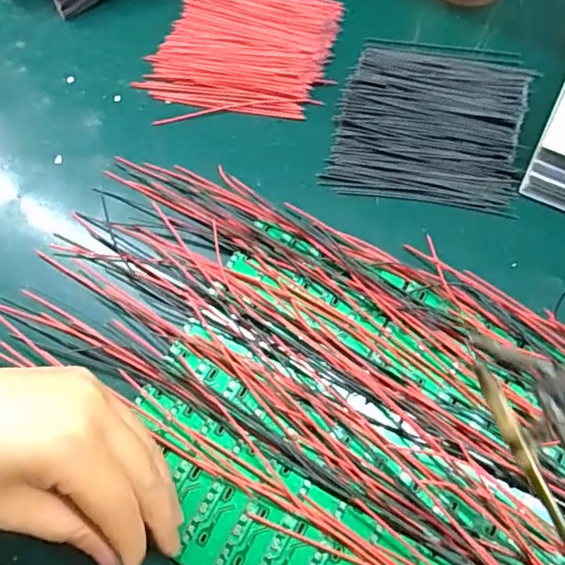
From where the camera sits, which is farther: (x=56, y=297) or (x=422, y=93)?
(x=422, y=93)

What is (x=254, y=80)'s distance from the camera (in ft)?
1.269

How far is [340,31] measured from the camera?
1.346 ft

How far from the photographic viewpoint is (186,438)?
11.12 inches

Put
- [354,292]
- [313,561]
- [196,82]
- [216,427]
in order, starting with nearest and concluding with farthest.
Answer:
[313,561] < [216,427] < [354,292] < [196,82]

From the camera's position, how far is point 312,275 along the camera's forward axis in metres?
0.321

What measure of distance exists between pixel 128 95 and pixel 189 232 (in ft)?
0.431

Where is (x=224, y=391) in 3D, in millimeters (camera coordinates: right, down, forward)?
(-32, 61, 294)

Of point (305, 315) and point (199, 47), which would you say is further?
point (199, 47)

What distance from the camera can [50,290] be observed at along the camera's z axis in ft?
1.059

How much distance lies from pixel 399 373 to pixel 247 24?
0.286m

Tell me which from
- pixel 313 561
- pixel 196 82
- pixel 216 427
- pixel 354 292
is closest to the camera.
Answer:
pixel 313 561

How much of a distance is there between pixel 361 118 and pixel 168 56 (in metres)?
0.157

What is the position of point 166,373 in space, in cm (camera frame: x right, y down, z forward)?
(-6.6, 5.2, 29.9)

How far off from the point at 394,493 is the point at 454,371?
0.240 ft

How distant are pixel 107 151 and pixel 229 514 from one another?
0.819 feet

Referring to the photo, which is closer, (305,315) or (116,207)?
(305,315)

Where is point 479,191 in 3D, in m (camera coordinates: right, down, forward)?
(0.128, -0.059, 0.347)

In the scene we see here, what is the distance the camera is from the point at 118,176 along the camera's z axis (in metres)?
0.358

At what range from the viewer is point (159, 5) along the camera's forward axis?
1.405ft

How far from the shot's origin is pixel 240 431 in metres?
0.285

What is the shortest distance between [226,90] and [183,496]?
0.276m

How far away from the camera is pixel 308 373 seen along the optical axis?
0.298 m
